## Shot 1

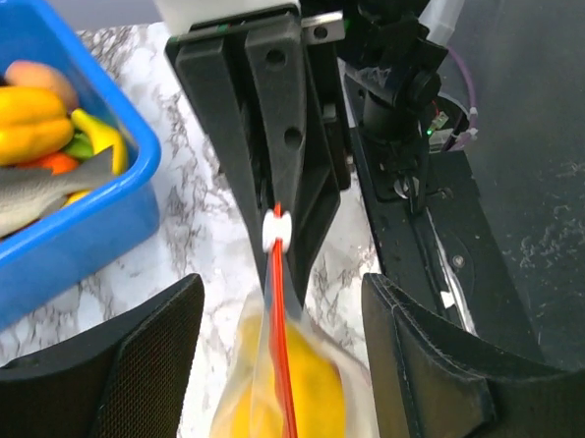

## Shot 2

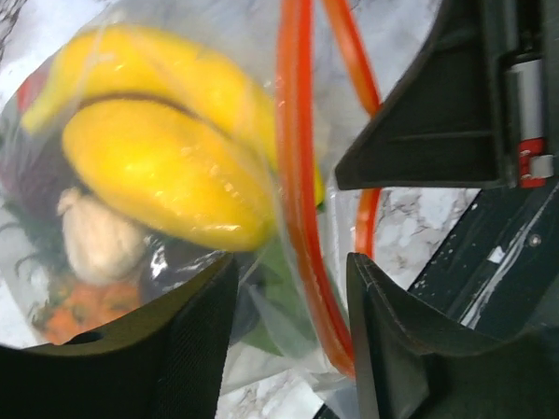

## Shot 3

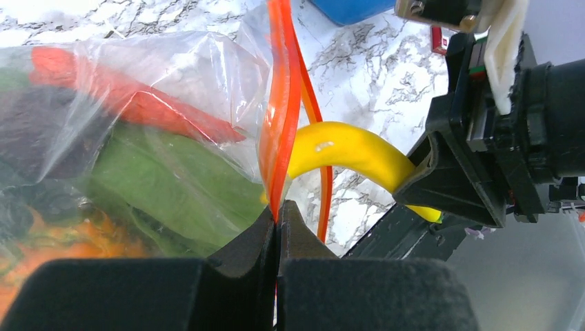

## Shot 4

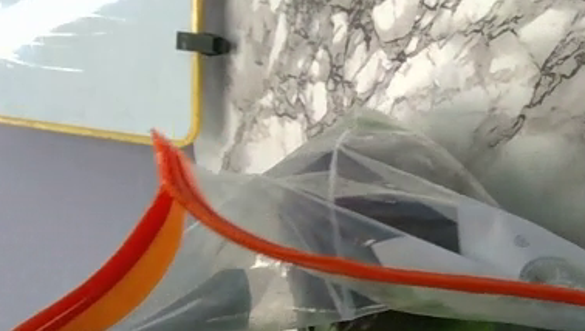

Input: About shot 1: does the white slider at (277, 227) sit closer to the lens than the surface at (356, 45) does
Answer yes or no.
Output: Yes.
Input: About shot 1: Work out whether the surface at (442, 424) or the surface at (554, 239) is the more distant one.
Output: The surface at (554, 239).
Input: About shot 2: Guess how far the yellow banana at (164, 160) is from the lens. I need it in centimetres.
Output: 21.7 cm.
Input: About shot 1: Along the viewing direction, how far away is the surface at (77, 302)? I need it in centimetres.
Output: 42.2 cm.
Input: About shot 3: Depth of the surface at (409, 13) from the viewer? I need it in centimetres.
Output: 12.5 cm.
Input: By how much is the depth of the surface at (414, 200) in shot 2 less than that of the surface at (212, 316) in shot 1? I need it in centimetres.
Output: 5.5 cm.
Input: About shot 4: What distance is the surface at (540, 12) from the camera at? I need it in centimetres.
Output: 20.1 cm.
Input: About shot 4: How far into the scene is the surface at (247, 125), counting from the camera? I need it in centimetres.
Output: 48.6 cm.
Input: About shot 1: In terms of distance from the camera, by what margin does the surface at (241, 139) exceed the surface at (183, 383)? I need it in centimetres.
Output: 6.2 cm.
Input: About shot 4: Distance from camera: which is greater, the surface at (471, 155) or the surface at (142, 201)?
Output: The surface at (142, 201).
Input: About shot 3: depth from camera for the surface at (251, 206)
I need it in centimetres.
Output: 24.6 cm.
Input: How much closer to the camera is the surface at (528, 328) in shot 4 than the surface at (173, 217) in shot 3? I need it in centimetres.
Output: 12.2 cm.
